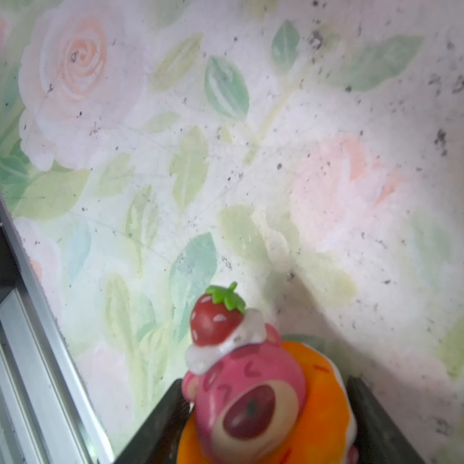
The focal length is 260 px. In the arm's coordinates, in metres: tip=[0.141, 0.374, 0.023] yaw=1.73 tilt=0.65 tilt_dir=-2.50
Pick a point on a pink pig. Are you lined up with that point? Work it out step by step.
Pink pig: at (246, 397)
Where the gripper would land, going straight down: (266, 394)
Error right in the image: about 0.005 m, ignoring height (the point only appears left of the landing spot because of the viewpoint)
Error up in the image: about 0.010 m
Image right, in the arm's axes = (cos(yaw), sin(yaw)) = (cos(1.73), sin(1.73)) = (-0.159, 0.987)
Image up, in the arm's axes = (-sin(yaw), cos(yaw)) = (-0.987, -0.159)
Move = error right * image right + error up * image up = 0.005 * (-0.159, 0.987) + 0.010 * (-0.987, -0.159) = (-0.011, 0.003) m
New position = tip + move = (0.141, 0.374) + (-0.011, 0.003) = (0.130, 0.377) m
Length of the move = sqrt((-0.011)^2 + 0.003^2) = 0.011 m
Lined up (within 0.02 m)? 0.011 < 0.02, so yes
